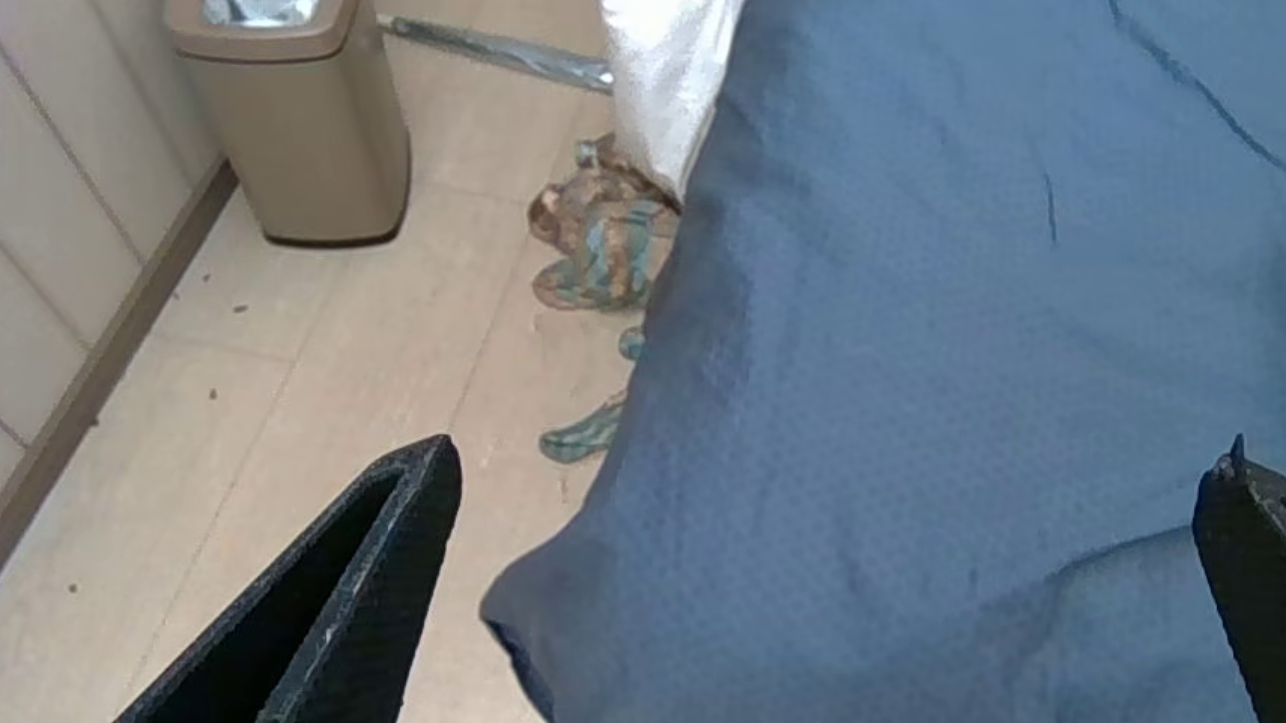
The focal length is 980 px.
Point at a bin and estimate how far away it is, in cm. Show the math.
Position in the image: (291, 81)
Opposite edges: (209, 114), (389, 68)
Apparent size = sqrt((389 - 209)^2 + (114 - 68)^2) = 186 px
True size ≈ 19.6 cm
Distance = focal length * true size / apparent size = 980 * 19.6 / 186 = 103.3 cm
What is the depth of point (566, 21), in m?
1.43
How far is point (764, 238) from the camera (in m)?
0.45
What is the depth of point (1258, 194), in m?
0.51
